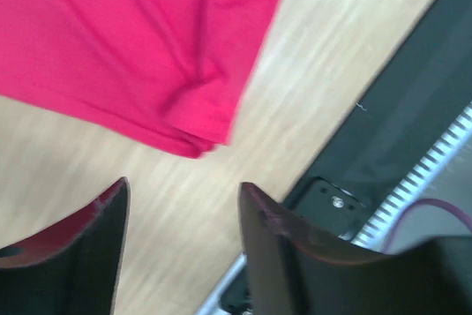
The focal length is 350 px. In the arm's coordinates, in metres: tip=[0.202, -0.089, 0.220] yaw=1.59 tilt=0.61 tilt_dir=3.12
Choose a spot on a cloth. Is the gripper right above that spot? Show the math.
Cloth: at (125, 31)
Going straight down, the gripper lands at: (183, 109)
Gap right in the image ≈ -0.054 m
Gap up in the image ≈ 0.072 m
Image right, in the arm's axes = (cos(yaw), sin(yaw)) = (cos(1.59), sin(1.59)) = (-0.019, 1.000)
Image up, in the arm's axes = (-sin(yaw), cos(yaw)) = (-1.000, -0.019)
Move = gap right × image right + gap up × image up = -0.054 × (-0.019, 1.000) + 0.072 × (-1.000, -0.019) = (-0.071, -0.055) m
Goal = tip + move = (0.202, -0.089) + (-0.071, -0.055) = (0.131, -0.144) m
Length of the move = √((-0.071)² + (-0.055)²) = 0.090 m
Lined up (within 0.02 m)? 0.090 ≥ 0.02, so no
